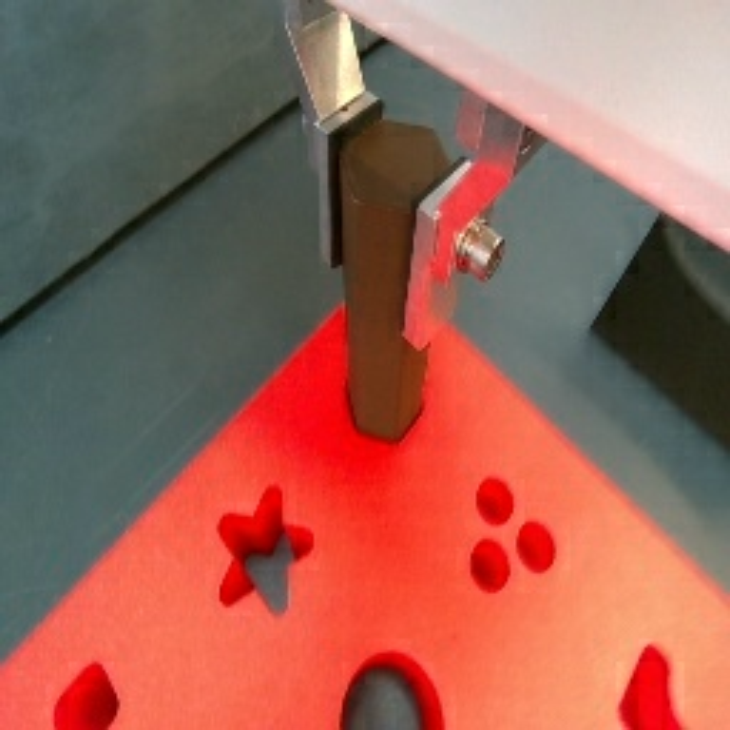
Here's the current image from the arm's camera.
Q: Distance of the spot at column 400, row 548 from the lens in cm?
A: Roughly 17.3 centimetres.
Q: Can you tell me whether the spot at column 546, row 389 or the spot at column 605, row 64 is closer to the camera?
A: Pretty sure it's the spot at column 605, row 64.
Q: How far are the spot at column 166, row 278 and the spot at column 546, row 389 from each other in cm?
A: Estimated: 23.9 centimetres.
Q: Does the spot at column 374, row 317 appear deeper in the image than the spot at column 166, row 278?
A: Nope
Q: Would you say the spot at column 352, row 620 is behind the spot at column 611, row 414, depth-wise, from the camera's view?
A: Nope
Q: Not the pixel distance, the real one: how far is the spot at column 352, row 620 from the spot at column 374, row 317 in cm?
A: Around 8.4 centimetres.
